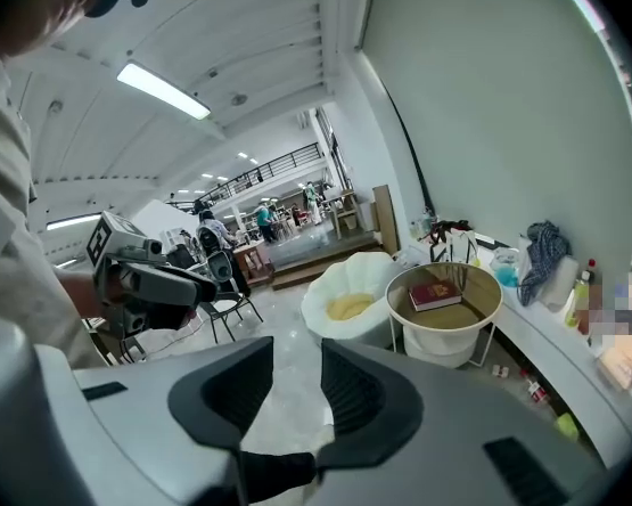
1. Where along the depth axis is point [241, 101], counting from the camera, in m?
1.56
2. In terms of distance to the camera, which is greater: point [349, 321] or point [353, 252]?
point [353, 252]
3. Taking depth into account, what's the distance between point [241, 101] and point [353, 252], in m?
2.67
